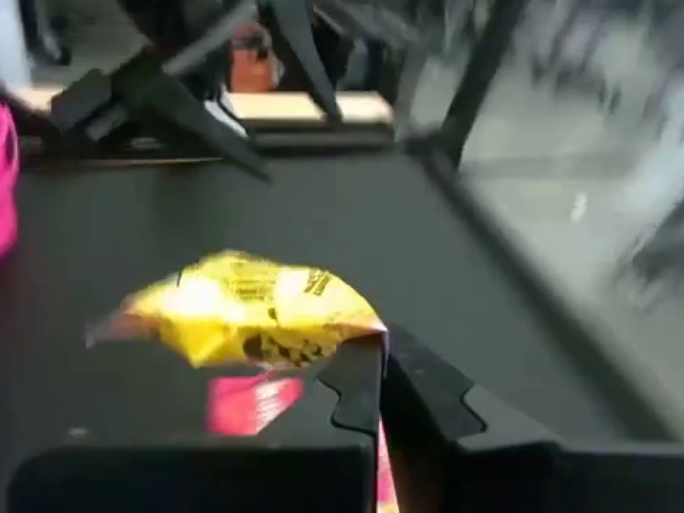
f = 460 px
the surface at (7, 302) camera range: 40.8 centimetres.
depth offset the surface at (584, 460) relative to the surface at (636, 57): -363.9 centimetres.
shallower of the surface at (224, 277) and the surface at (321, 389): The surface at (321, 389).
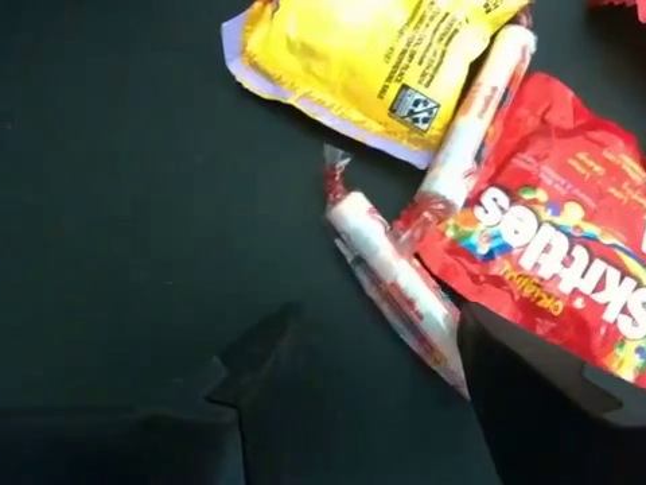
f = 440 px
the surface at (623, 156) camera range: 11.9 centimetres.
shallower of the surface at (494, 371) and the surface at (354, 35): The surface at (494, 371).
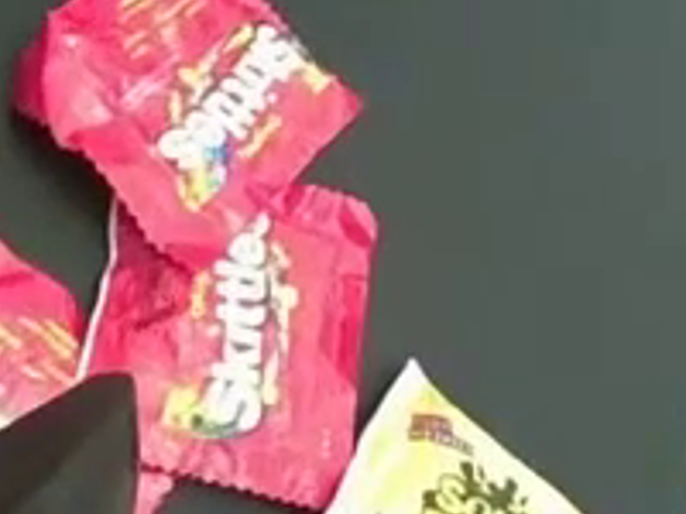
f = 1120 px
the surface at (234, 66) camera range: 29.2 centimetres.
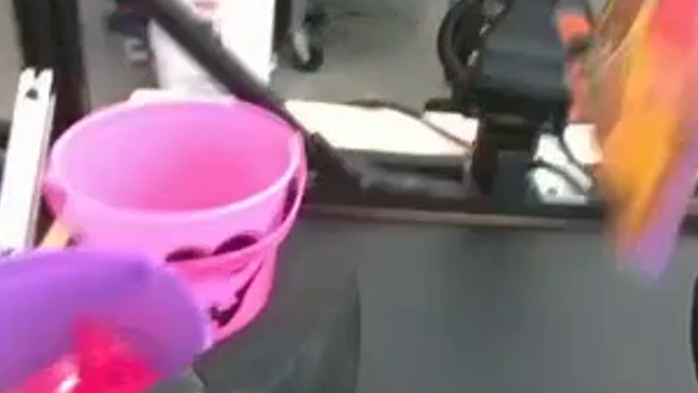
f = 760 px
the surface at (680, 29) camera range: 13.0 centimetres.
